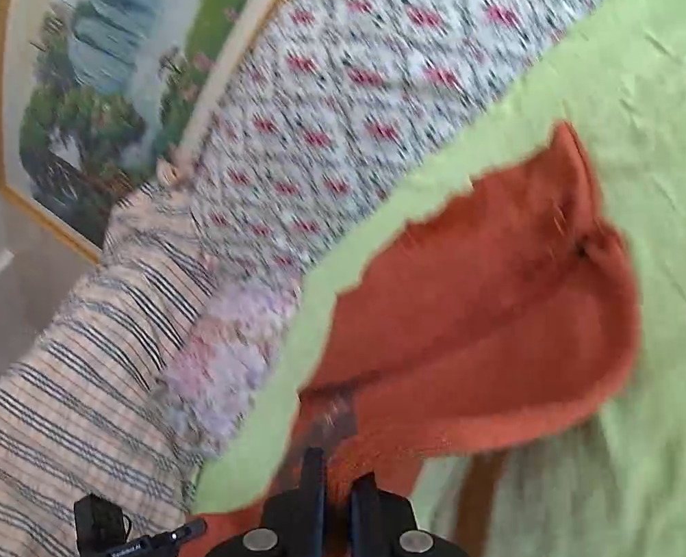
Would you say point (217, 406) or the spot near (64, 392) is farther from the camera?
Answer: point (217, 406)
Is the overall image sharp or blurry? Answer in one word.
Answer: Blurry
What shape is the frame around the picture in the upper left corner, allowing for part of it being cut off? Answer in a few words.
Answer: Rectangular, with straight edges
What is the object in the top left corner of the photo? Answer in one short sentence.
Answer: It is a framed picture of a landscape with trees and water.
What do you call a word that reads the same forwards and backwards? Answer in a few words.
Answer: A palindrome
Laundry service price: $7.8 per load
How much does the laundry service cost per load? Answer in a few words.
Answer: $7.8 per load
